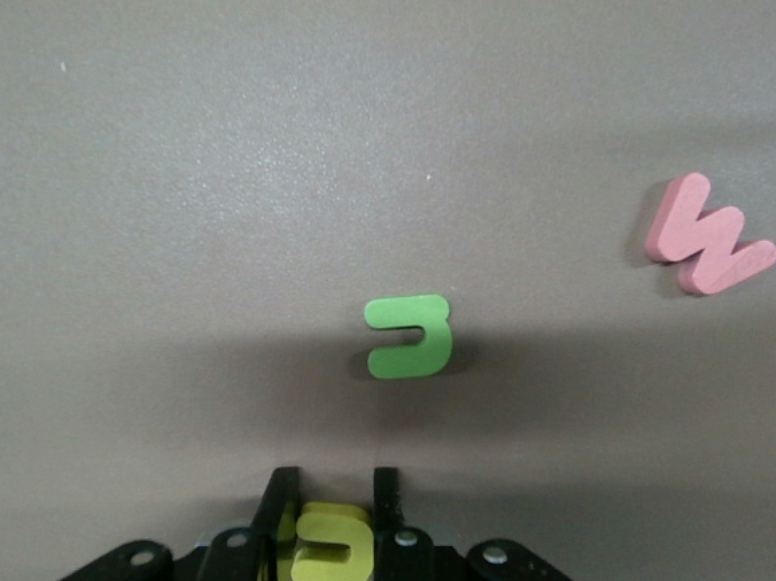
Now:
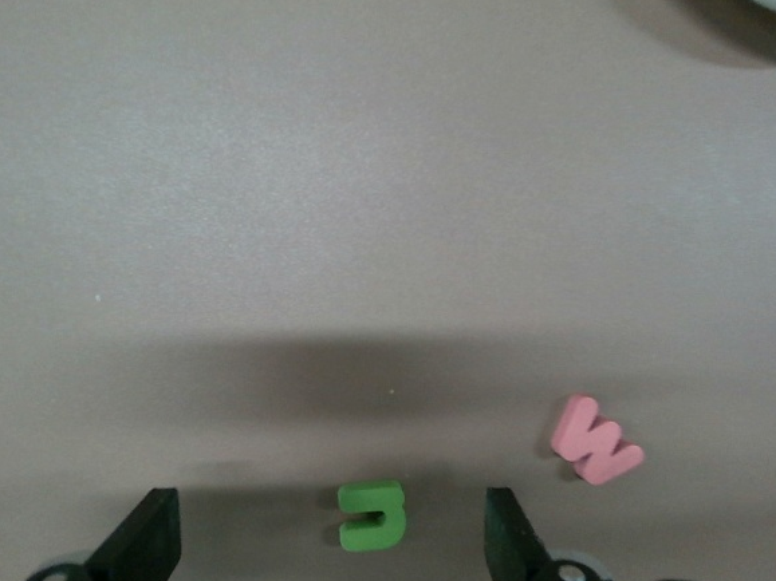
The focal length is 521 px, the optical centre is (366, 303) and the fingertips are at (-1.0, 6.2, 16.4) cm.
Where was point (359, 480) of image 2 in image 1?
[390, 295]
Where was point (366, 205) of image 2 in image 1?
out of view
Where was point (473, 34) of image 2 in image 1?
out of view
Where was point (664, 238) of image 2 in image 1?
out of view
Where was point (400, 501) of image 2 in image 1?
[442, 312]
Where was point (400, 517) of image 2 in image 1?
[444, 334]
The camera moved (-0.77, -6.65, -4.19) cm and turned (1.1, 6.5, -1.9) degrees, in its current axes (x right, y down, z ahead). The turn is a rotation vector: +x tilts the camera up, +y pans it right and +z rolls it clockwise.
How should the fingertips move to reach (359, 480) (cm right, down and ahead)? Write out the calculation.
In image 1: (390, 295)
Lens distortion: small
With the camera's turn undone = (390, 295) rotated by (-1.1, -6.5, 1.9) degrees = (331, 305)
Disparity in y = 305 - 480 = -175 px
Pixels from centre = 305 - 303 = 2 px
Depth = (focal length · move down - pixels from centre · move ahead) / disparity = (521 · (-6.65) - 2 · (-4.19)) / (-175) = (-3464.65 - (-8.38)) / (-175) = -3456.27 / (-175) = 19.8 cm
Right of the camera = (x - centre x) · depth / focal length = (359 - 366) · 19.8 / 521 = -0.3 cm
Down from the camera = (y - centre y) · depth / focal length = (480 - 303) · 19.8 / 521 = 6.7 cm
Offset = (right, down, depth) - fingertips = (-0.3, 6.7, 19.8) - (-1.0, 6.2, 16.4) = (0.7, 0.5, 3.4) cm
Would closing now pinch that exact spot? no
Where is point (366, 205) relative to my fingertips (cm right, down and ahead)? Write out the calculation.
In image 1: out of view, so can't triangulate
Depth by eye ≈ 18.9 cm
Right of the camera = (x - centre x) · depth / focal length = (366 - 366) · 18.9 / 521 = 0.0 cm
Down from the camera = (y - centre y) · depth / focal length = (205 - 303) · 18.9 / 521 = -3.6 cm
Offset = (right, down, depth) - fingertips = (0.0, -3.6, 18.9) - (-1.0, 6.2, 16.4) = (1.0, -9.8, 2.5) cm
Would closing now pinch that exact spot? no
